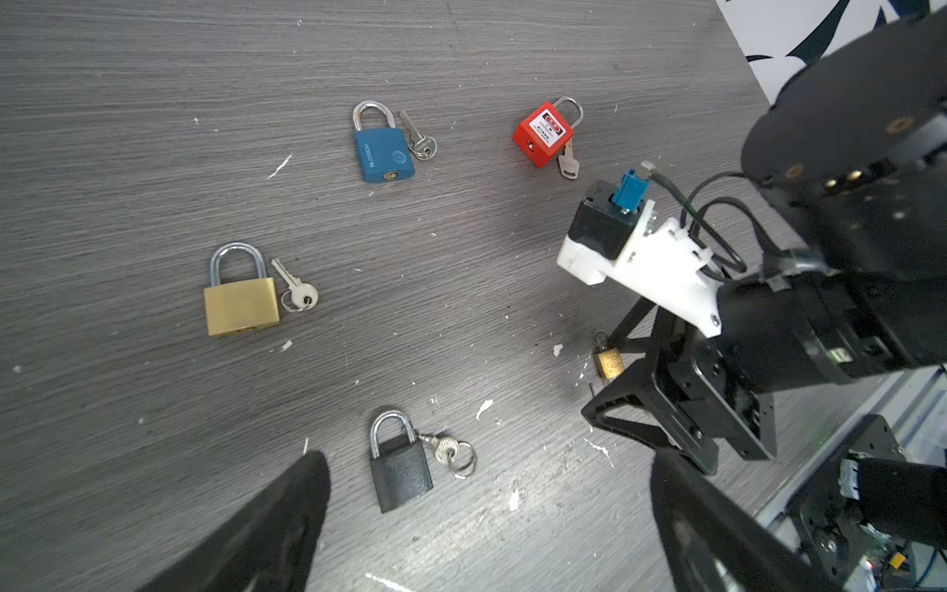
Query: If the blue padlock seen at [386, 163] is tapped gently on its right side as the camera sees it, so it shifts a bit, are the large brass padlock seen at [238, 303] and the blue padlock seen at [386, 163] further apart or closer together afterwards?
[A] further apart
[B] closer together
Result: [B] closer together
Query: In this photo, which way should my eyes move to go from the large brass padlock seen at [238, 303] to the red padlock seen at [544, 132], left or right?
[A] right
[B] left
Result: [A] right
Query: If a cord tied at the lens exactly reached the black padlock seen at [399, 469], would it be too short for the red padlock seen at [544, 132]?
[A] yes
[B] no
Result: [A] yes
Query: After turning the picture upside down, would the blue padlock seen at [386, 163] end up nearer the bottom edge than the large brass padlock seen at [238, 303]?
[A] no
[B] yes
Result: [B] yes
Query: Sweeping the blue padlock seen at [386, 163] farther from the red padlock seen at [544, 132]: fingers go on which side of the blue padlock seen at [386, 163], left or right, in the camera view?
[A] right
[B] left
Result: [A] right
